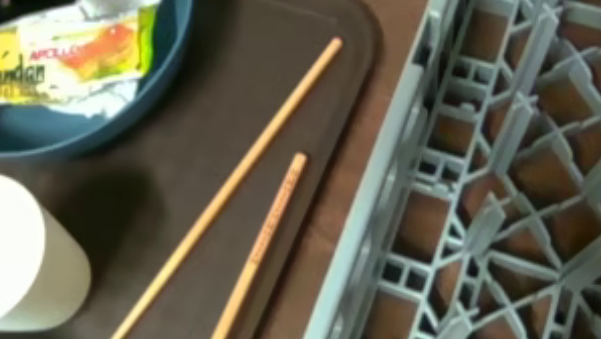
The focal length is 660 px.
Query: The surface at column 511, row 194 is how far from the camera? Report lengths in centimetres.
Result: 37.0 cm
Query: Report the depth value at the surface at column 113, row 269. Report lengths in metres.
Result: 0.393 m
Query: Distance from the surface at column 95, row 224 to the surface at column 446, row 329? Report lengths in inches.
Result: 8.6 in
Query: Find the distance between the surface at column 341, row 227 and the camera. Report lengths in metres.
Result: 0.386 m
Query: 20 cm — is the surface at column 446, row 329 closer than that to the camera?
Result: No
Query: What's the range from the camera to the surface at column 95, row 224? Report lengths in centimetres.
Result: 40.5 cm
